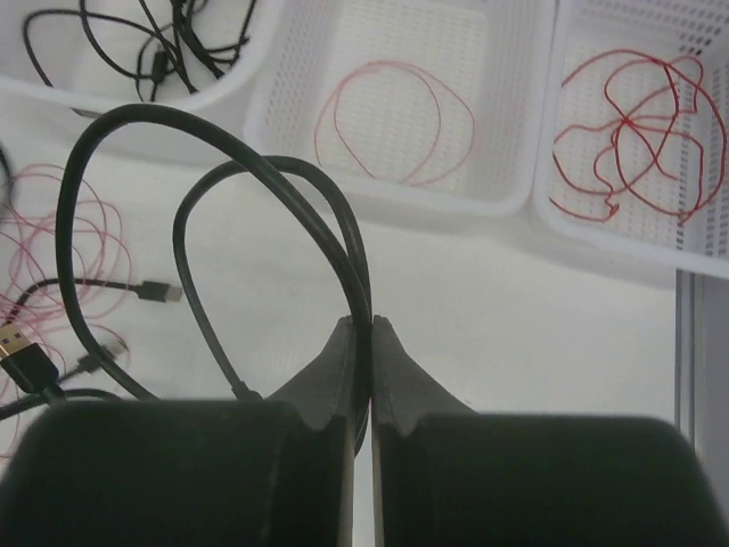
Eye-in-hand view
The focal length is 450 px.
What is the distance between the camera and pixel (171, 214)?
[A] 191.5 centimetres [B] 76.4 centimetres [C] 121.0 centimetres [D] 48.3 centimetres
[D] 48.3 centimetres

Of pixel (541, 109) and pixel (347, 51), which is a longer way from the camera?
[A] pixel (347, 51) [B] pixel (541, 109)
[A] pixel (347, 51)

Could you check if pixel (494, 278) is closer to the camera than 20 centimetres?
[A] No [B] Yes
[A] No

Can you see whether pixel (710, 125) or pixel (357, 492) is farther from the camera?
[A] pixel (357, 492) [B] pixel (710, 125)
[B] pixel (710, 125)

Does the gap between the lens and pixel (382, 275) exceed 33 centimetres?
[A] No [B] Yes
[B] Yes

How far is it from pixel (357, 492) over to pixel (494, 278)?
[A] 54.8 centimetres [B] 236.6 centimetres [C] 26.4 centimetres [D] 113.8 centimetres
[C] 26.4 centimetres

I'm wondering how far pixel (347, 51) is from pixel (382, 275).
[A] 28.0 centimetres [B] 71.9 centimetres [C] 44.8 centimetres [D] 17.5 centimetres
[A] 28.0 centimetres

